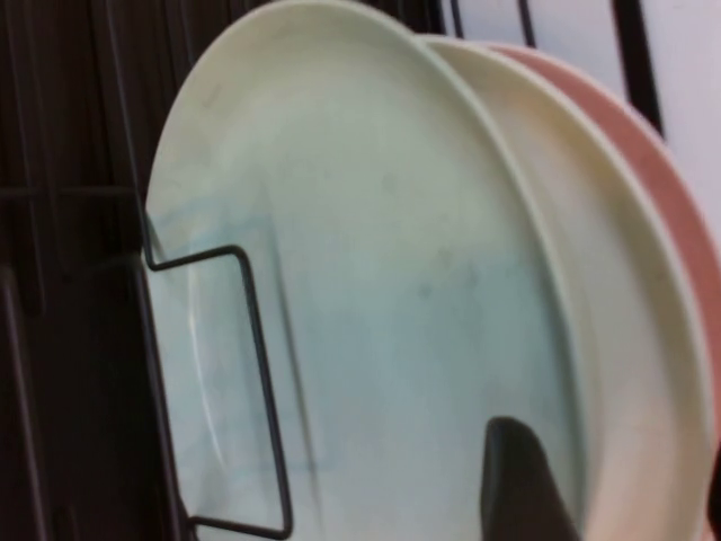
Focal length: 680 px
The distance from the camera to the surface at (x=493, y=475) comes out to 0.095 metres.
Straight-line distance, the surface at (x=710, y=61) to the surface at (x=718, y=63): 0.003 metres.
The surface at (x=717, y=169) has a depth from the camera of 0.257 metres.
The direct distance between the surface at (x=714, y=160) and the surface at (x=493, y=475) works out to 0.212 metres.
In this image, the depth of the surface at (x=718, y=63) is roughly 0.251 metres.
The surface at (x=714, y=160) lies at roughly 0.257 metres from the camera.
The estimated depth of the surface at (x=710, y=61) from the camera is 0.253 metres.
